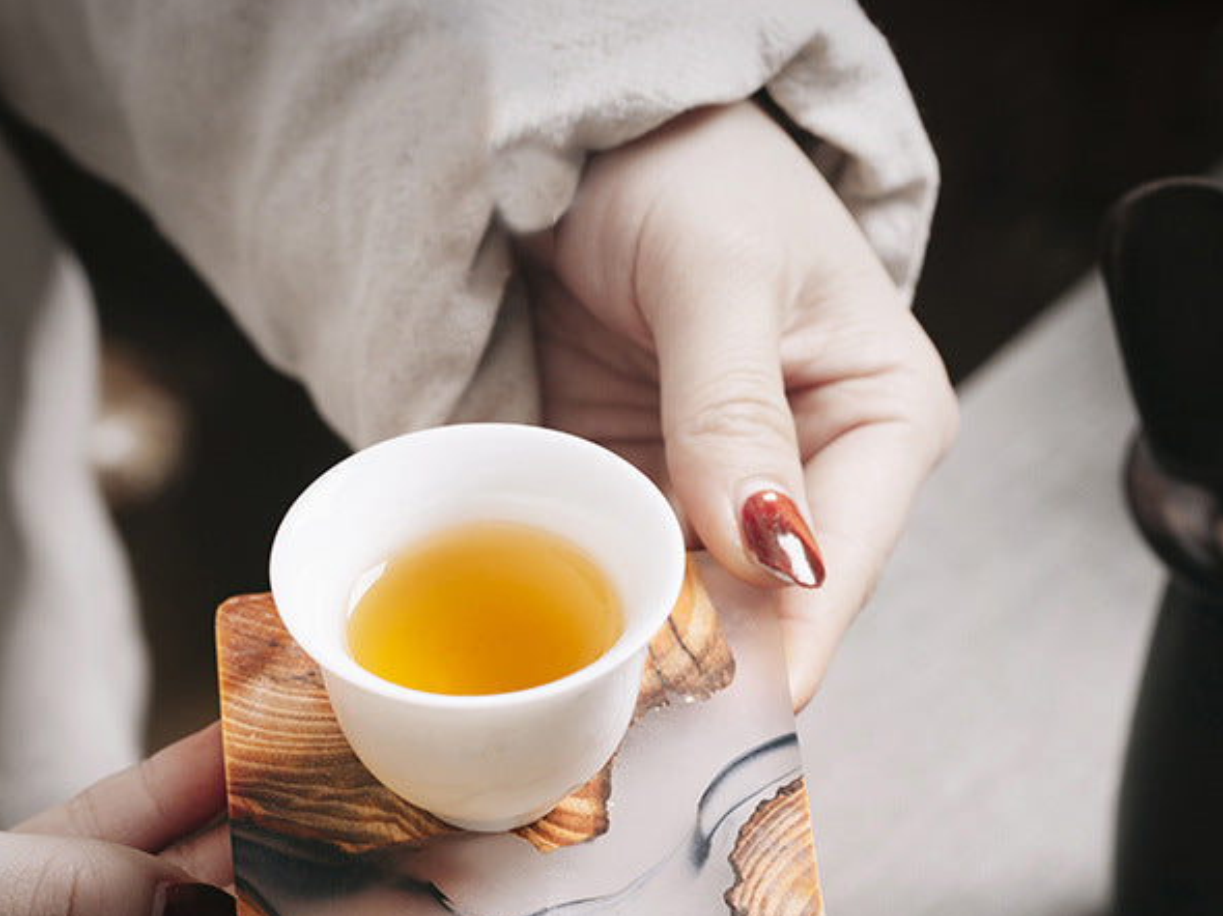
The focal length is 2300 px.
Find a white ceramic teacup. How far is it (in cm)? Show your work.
Position in the image: (436, 498)
Endpoints: (457, 427), (502, 829)
Apparent size = sqrt((502 - 457)^2 + (829 - 427)^2) = 405 px
Actual size: about 6.4 cm
Distance from the camera = focal length * actual size / apparent size = 2300 * 6.4 / 405 = 36.3 cm
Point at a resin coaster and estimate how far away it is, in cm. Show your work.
Position in the image: (537, 885)
Endpoints: (235, 865), (807, 815)
Apparent size = sqrt((807 - 235)^2 + (865 - 815)^2) = 574 px
Actual size: about 9.4 cm
Distance from the camera = focal length * actual size / apparent size = 2300 * 9.4 / 574 = 37.7 cm
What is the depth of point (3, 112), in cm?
48.1
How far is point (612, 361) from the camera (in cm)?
42.9
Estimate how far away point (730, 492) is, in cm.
39.3
